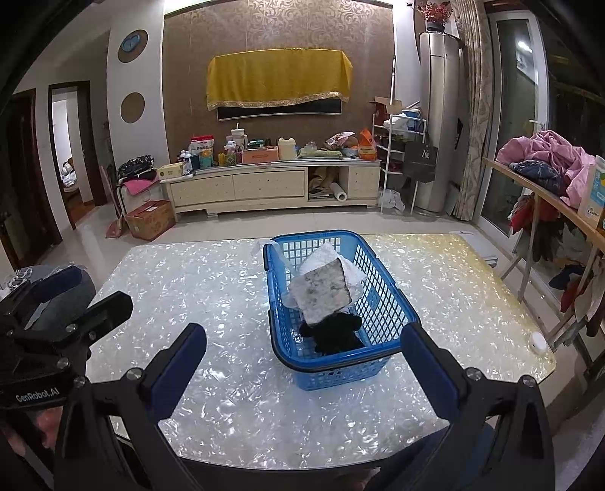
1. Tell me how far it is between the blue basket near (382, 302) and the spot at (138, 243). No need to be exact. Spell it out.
One hundred ninety centimetres
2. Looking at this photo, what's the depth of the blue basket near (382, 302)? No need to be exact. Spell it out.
Thirty-five centimetres
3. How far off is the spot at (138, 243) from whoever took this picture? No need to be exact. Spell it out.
One hundred fifty-three centimetres
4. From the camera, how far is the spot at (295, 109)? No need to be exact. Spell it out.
One hundred sixty-three centimetres
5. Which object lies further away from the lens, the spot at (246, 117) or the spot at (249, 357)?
The spot at (246, 117)
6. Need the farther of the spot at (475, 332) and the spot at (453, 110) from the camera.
The spot at (453, 110)
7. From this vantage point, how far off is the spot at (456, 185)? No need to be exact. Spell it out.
One hundred eighty centimetres
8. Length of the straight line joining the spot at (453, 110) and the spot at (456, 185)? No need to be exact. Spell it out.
Seventy-three centimetres
